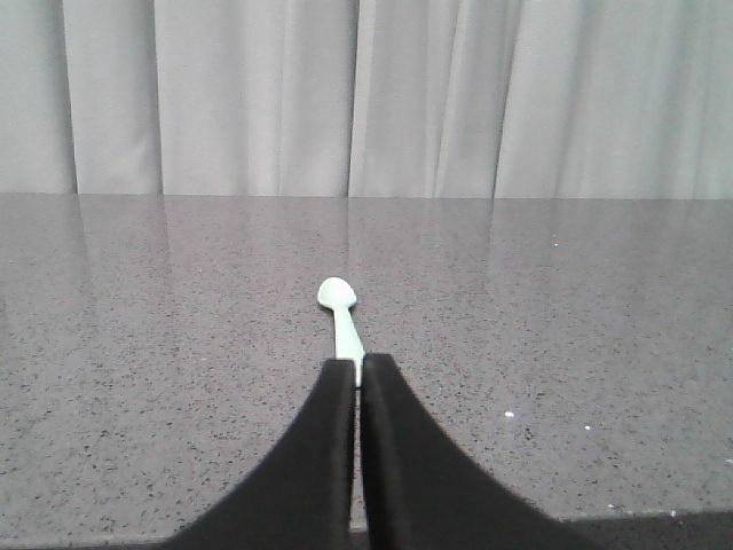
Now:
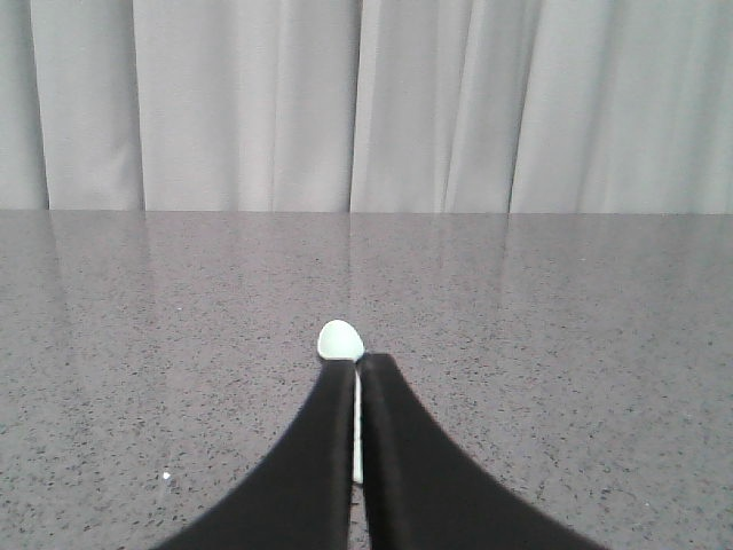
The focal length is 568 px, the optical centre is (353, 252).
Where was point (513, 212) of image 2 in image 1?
[497, 197]
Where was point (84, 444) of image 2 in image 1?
[132, 361]
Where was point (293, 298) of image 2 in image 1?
[297, 264]
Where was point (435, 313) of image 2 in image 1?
[419, 275]
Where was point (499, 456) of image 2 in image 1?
[461, 372]
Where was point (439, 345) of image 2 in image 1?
[420, 298]
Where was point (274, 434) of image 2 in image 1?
[282, 356]
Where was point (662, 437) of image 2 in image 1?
[595, 361]
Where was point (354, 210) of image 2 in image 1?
[352, 194]
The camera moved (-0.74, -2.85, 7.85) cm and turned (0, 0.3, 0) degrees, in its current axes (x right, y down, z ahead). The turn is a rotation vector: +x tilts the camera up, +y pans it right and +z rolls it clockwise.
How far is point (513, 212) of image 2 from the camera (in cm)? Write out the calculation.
In image 1: (497, 197)
Lens distortion: small
With the camera's turn undone = (497, 197) rotated by (0, -0.3, 0) degrees = (494, 197)
Disparity in x = 494 - 513 = -19 px
Pixels from centre = 494 - 353 = 141 px
Depth = (focal length * move right - pixels from centre * move ahead) / disparity = (568 * (-0.74) - 141 * 7.85) / (-19) = (-420.32 - 1106.85) / (-19) = -1527.17 / (-19) = 80.4 cm
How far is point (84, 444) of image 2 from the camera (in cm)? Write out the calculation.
In image 1: (132, 361)
Lens distortion: small
With the camera's turn undone = (132, 361) rotated by (0, -0.3, 0) degrees = (129, 361)
Disparity in y = 361 - 444 = -83 px
Pixels from centre = 361 - 252 = 109 px
Depth = (focal length * move down - pixels from centre * move ahead) / disparity = (568 * (-2.85) - 109 * 7.85) / (-83) = (-1618.8 - 855.65) / (-83) = -2474.45 / (-83) = 29.8 cm
